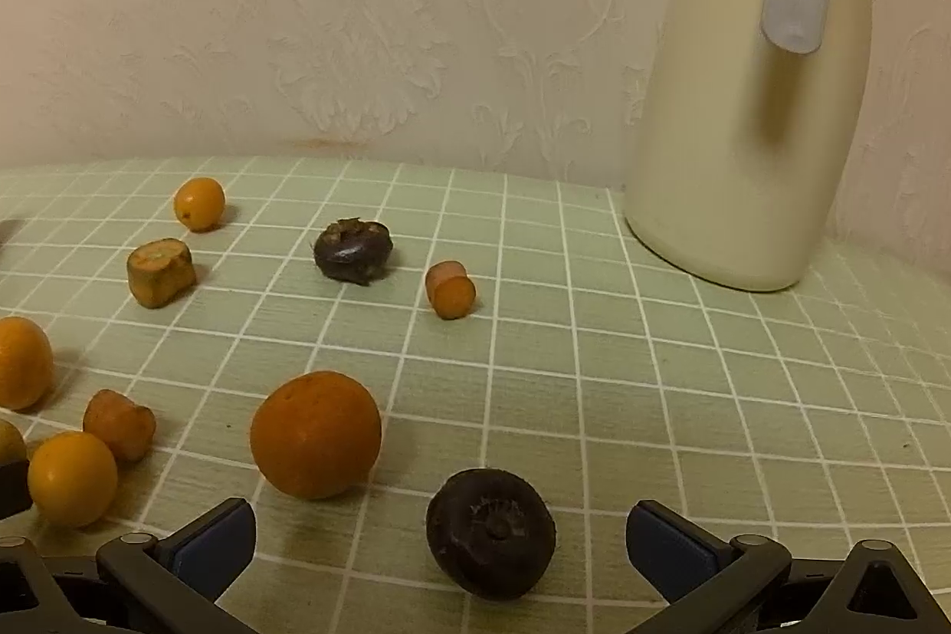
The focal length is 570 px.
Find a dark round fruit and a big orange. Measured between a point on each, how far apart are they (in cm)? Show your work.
Dark round fruit: pixel (490, 543), depth ≈ 15.4 cm
Big orange: pixel (316, 435), depth ≈ 16.8 cm
Gap in the image plane ≈ 5.8 cm
Depth gap = 16.8 - 15.4 = 1.4 cm
Total distance = sqrt(gap in the image plane^2 + depth gap^2) = sqrt(5.8^2 + 1.4^2) = 6.0 cm
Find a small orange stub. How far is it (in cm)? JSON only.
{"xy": [450, 290], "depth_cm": 25.9}
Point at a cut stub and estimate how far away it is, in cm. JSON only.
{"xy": [159, 271], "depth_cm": 25.1}
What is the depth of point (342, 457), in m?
0.171
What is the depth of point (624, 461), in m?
0.208
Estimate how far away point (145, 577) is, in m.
0.075
